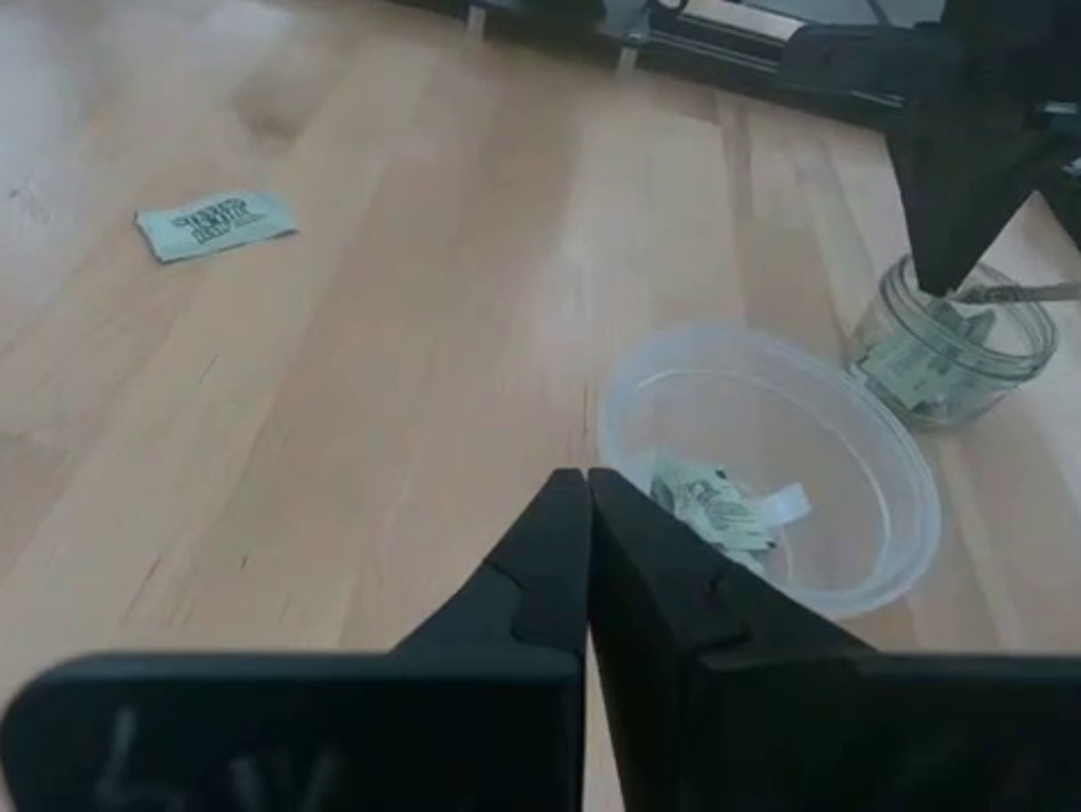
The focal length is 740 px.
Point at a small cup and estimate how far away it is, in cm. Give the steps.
Location: (945, 354)
Edge pixels: (922, 428), (967, 306)
Size in pixels = sqrt((967 - 922)^2 + (428 - 306)^2) = 130 px
Physical size ≈ 5.6 cm
Depth = focal length * physical size / size in pixels = 740 * 5.6 / 130 = 31.9 cm
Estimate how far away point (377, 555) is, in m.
0.234
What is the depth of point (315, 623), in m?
0.216
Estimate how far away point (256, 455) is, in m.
0.250
